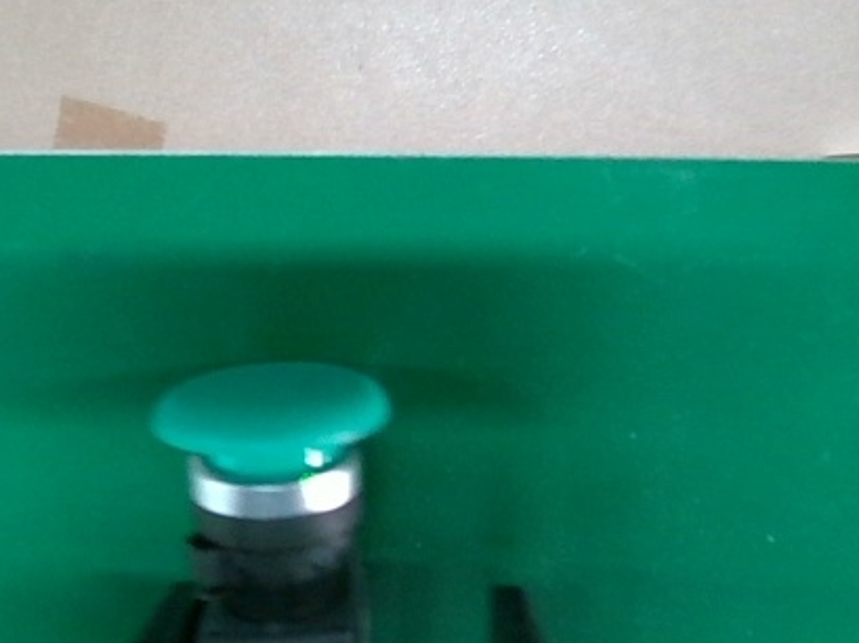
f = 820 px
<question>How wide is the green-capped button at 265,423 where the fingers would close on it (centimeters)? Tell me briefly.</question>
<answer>3.8 centimetres or so.</answer>
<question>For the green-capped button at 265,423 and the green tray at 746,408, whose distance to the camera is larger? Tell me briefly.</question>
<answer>The green tray is the more distant one.</answer>
